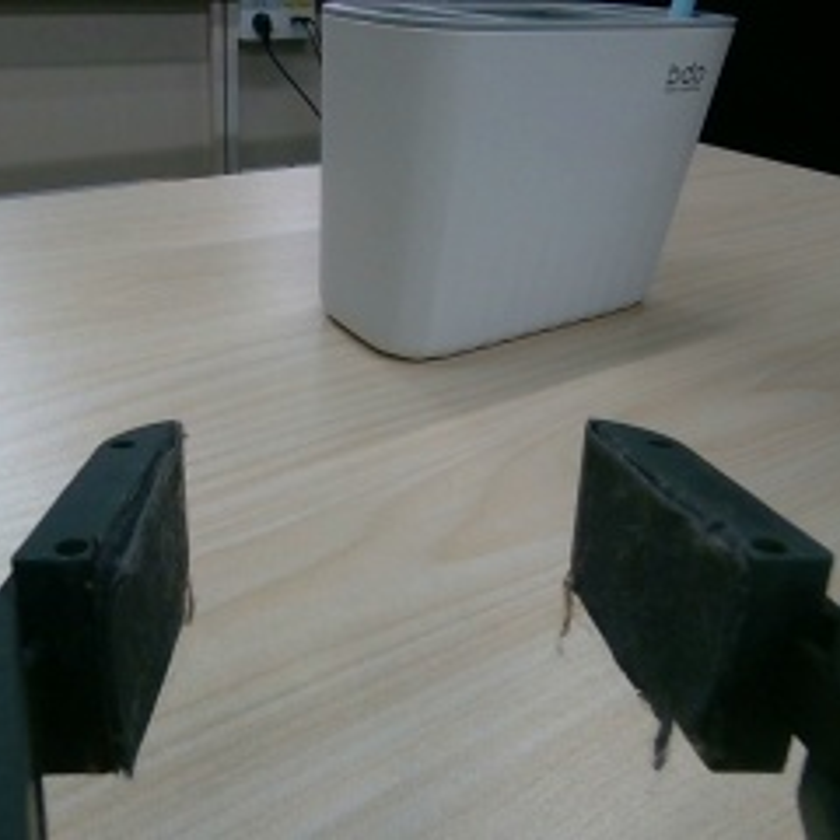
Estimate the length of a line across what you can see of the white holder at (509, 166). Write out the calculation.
Physical size: about 14.2 cm
Edge pixels: (323, 180), (684, 180)
Apparent size = 684 - 323 = 361 px
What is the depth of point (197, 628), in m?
0.169
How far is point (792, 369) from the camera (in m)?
0.295
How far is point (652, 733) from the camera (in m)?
0.152
